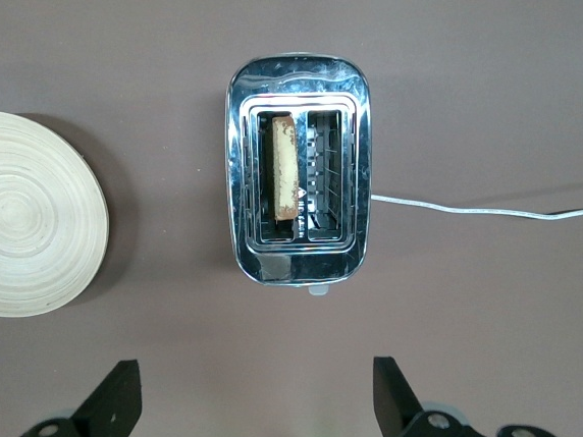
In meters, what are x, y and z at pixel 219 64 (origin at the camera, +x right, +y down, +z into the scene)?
(-0.103, -0.221, 0.564)

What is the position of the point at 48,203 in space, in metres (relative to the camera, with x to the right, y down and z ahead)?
(-0.354, -0.022, 0.563)

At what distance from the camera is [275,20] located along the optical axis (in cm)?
55.6

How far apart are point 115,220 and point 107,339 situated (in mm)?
202

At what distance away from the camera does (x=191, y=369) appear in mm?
655

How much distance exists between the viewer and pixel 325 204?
1.677 ft

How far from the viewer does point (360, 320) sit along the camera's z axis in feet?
2.14

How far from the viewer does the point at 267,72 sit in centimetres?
39.9

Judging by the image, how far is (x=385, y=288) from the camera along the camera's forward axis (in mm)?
644

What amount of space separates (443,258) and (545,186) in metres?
0.19

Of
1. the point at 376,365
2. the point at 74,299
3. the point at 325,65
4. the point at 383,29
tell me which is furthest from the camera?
the point at 74,299

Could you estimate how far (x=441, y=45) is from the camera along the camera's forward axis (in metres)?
0.57

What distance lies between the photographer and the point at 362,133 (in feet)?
1.37

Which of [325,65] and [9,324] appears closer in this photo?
[325,65]

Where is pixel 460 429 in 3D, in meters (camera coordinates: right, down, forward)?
(0.044, 0.055, 0.101)

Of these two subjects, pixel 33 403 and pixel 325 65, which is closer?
pixel 325 65

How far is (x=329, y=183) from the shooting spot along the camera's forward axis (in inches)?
19.90

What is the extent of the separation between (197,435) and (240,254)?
43.2 cm

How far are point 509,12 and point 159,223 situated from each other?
0.60 m

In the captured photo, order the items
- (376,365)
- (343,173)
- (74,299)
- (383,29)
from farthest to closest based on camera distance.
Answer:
(74,299), (383,29), (343,173), (376,365)

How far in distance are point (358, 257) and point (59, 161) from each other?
43.6 cm

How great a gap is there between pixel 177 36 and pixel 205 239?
0.30 meters

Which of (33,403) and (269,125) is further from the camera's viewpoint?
(33,403)
